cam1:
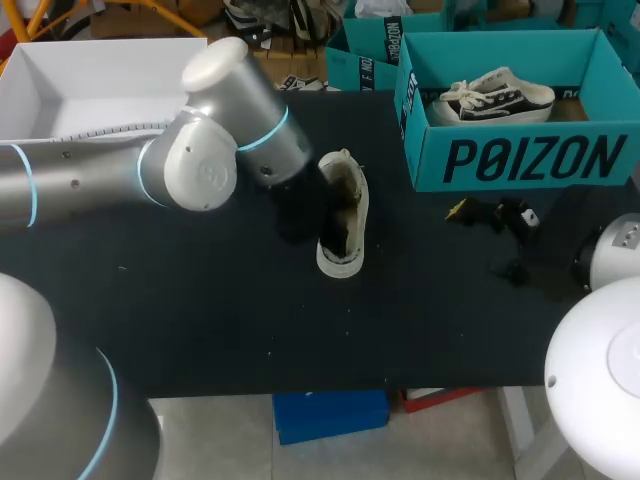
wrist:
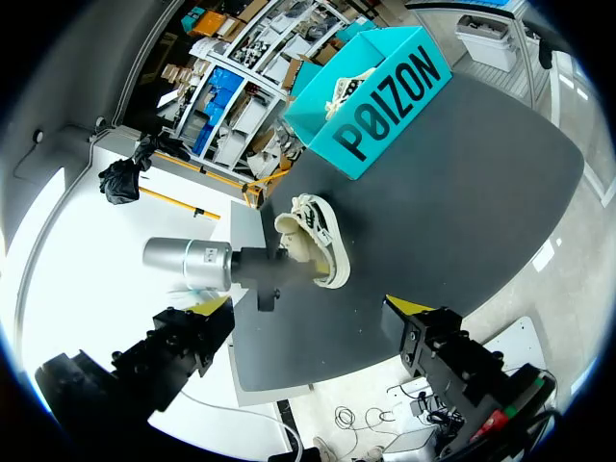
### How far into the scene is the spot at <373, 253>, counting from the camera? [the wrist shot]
Approximately 14.8 in.

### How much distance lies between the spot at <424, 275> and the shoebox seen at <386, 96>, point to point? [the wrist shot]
roughly 13.7 in

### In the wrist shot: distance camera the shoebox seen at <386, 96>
Approximately 12.8 in.

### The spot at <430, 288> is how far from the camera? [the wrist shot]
It's roughly 10.7 in from the lens.

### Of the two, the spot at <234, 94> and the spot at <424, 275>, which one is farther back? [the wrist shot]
It's the spot at <234, 94>.

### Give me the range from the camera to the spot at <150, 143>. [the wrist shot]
Estimated at 57.7 in.

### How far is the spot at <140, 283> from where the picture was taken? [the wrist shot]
It's 45.4 in away.

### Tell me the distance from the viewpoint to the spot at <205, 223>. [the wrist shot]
It's 79.0 in away.

